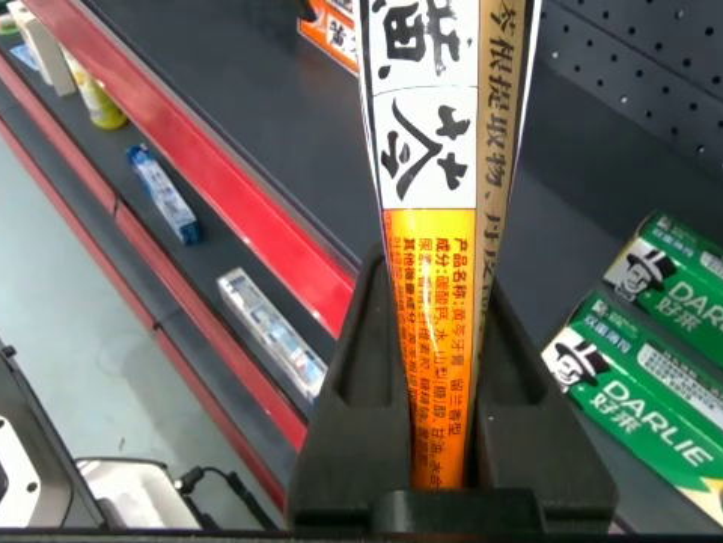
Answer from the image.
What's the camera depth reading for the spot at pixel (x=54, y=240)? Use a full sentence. Measured from the camera, the spot at pixel (x=54, y=240) is 52.4 inches away.
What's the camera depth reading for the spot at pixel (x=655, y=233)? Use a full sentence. Measured from the camera, the spot at pixel (x=655, y=233) is 10.5 inches away.
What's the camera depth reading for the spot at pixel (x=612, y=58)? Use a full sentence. Measured from the camera, the spot at pixel (x=612, y=58) is 15.1 inches away.
